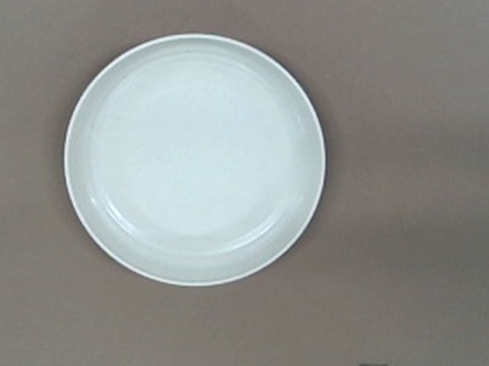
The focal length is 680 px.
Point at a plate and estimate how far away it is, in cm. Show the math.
Position in the image: (197, 161)
Edge pixels: (65, 161), (326, 161)
Apparent span = 326 - 65 = 261 px
Physical span ≈ 19.9 cm
Depth = focal length * physical span / apparent span = 680 * 19.9 / 261 = 51.8 cm
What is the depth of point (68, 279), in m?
0.562
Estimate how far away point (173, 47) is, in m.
0.500
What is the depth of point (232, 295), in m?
0.563
